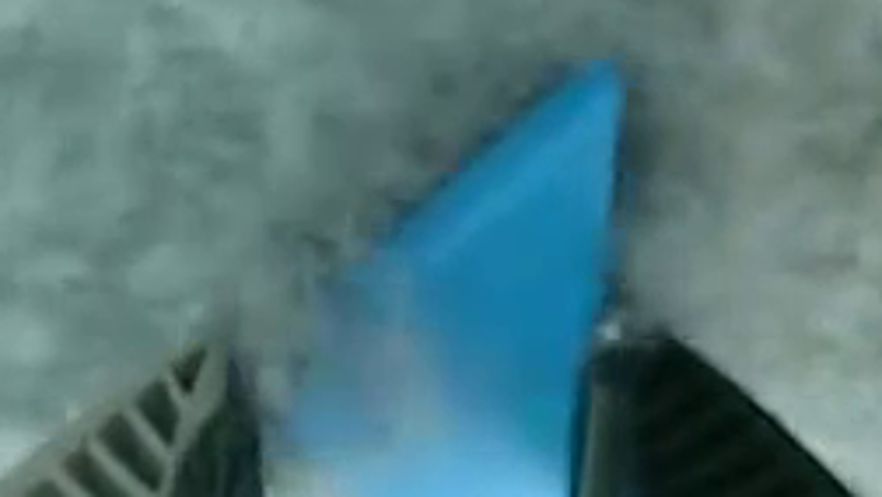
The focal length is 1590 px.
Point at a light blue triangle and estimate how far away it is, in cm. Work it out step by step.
Pixel: (477, 330)
Endpoints: (309, 325), (586, 365)
Size in pixels = √((586 − 309)² + (365 − 325)²) = 280 px
Real size ≈ 2.0 cm
Depth = focal length × real size / size in pixels = 1590 × 2.0 / 280 = 11.4 cm
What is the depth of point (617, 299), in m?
0.115
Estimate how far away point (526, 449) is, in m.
0.114
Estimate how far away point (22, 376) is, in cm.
11.6
